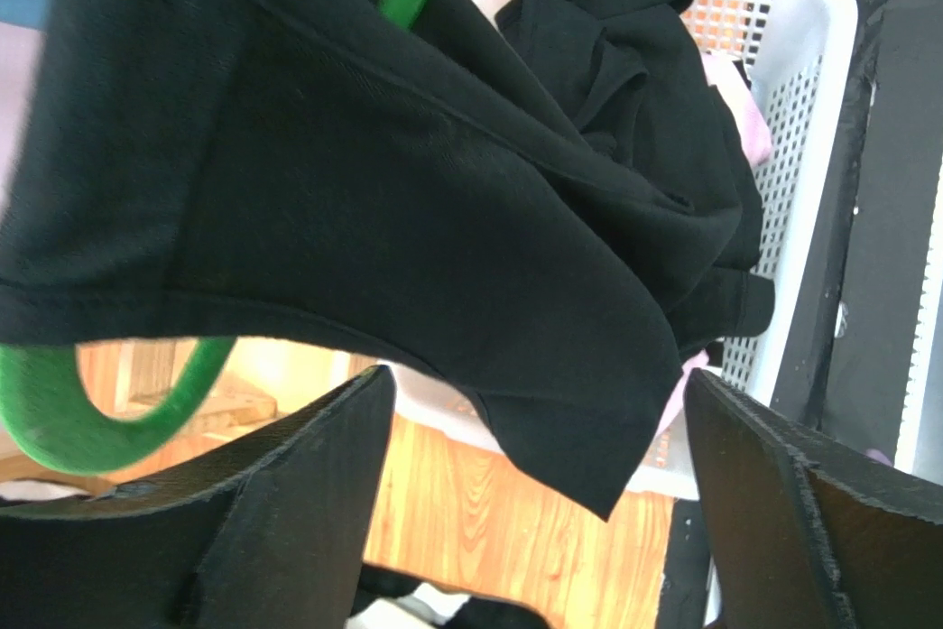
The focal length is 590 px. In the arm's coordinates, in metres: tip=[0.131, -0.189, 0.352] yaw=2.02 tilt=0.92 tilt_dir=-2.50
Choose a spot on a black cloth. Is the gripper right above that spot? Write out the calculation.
Black cloth: pixel (311, 176)
Spot straight below the gripper: (644, 344)
Error right in the picture: about -0.035 m
Error up in the picture: about 0.043 m
Picture right, in the arm's axes = (cos(yaw), sin(yaw)) = (cos(2.02), sin(2.02)) = (-0.434, 0.901)
Picture up, in the arm's axes = (-sin(yaw), cos(yaw)) = (-0.901, -0.434)
Move = error right * picture right + error up * picture up = -0.035 * (-0.434, 0.901) + 0.043 * (-0.901, -0.434) = (-0.024, -0.050) m
Goal = tip + move = (0.131, -0.189) + (-0.024, -0.050) = (0.107, -0.239) m
Length of the move = sqrt((-0.024)^2 + (-0.050)^2) = 0.055 m
Lined up (within 0.02 m)? 0.055 >= 0.02, so no
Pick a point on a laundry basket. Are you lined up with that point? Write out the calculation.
Laundry basket: pixel (772, 21)
Spot straight below the gripper: (644, 344)
Error right in the picture: about 0.091 m
Error up in the picture: about 0.226 m
Picture right, in the arm's axes = (cos(yaw), sin(yaw)) = (cos(2.02), sin(2.02)) = (-0.434, 0.901)
Picture up, in the arm's axes = (-sin(yaw), cos(yaw)) = (-0.901, -0.434)
Move = error right * picture right + error up * picture up = 0.091 * (-0.434, 0.901) + 0.226 * (-0.901, -0.434) = (-0.243, -0.016) m
Goal = tip + move = (0.131, -0.189) + (-0.243, -0.016) = (-0.112, -0.205) m
Length of the move = sqrt((-0.243)^2 + (-0.016)^2) = 0.244 m
Lined up (within 0.02 m)? 0.244 >= 0.02, so no
